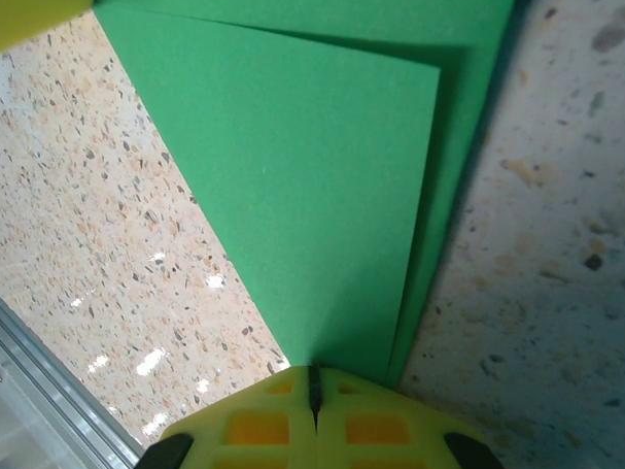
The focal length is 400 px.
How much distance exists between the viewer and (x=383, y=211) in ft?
0.219

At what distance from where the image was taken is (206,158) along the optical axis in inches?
3.50

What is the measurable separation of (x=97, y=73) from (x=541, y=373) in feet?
0.388

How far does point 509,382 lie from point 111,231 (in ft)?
0.385

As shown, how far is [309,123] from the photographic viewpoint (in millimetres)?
69

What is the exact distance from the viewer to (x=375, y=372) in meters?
0.081

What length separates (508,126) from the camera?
0.175 ft

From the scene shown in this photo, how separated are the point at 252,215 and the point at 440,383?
50mm

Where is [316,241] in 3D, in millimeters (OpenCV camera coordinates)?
(1, 1, 78)

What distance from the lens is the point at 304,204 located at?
7.6 centimetres

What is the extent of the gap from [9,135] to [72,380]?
0.428ft

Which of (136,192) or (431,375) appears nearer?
(431,375)

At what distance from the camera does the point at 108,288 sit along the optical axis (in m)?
0.144

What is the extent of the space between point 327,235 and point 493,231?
2.9 cm

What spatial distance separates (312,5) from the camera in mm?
61

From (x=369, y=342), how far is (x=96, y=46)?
96 millimetres

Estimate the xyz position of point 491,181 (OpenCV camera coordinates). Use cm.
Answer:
(2.5, -0.7, 5.7)

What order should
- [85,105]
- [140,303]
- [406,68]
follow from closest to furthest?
[406,68] → [85,105] → [140,303]

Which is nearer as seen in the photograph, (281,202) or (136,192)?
(281,202)

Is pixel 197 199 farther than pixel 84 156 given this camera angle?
No

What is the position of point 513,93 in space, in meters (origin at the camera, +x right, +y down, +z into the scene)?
(0.026, -0.018, 0.052)

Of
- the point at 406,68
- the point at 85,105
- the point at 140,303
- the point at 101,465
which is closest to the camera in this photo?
the point at 406,68

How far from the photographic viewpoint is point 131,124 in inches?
4.01
